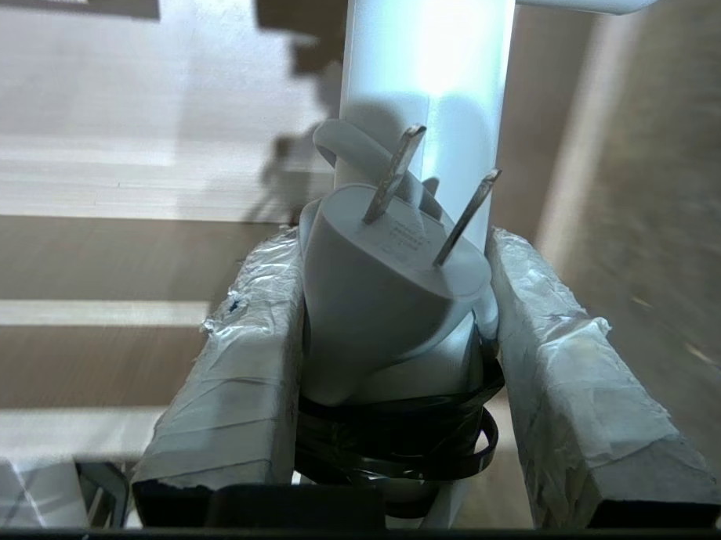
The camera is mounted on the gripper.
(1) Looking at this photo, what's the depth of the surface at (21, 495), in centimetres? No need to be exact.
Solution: 57 centimetres.
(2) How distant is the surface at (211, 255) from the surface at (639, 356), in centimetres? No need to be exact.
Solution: 34 centimetres.
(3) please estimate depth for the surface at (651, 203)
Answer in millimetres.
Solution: 386 millimetres.
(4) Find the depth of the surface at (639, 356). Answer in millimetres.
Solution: 399 millimetres.
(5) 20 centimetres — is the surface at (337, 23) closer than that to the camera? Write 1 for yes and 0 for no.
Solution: 0
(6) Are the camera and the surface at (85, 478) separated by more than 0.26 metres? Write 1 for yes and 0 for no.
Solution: 1
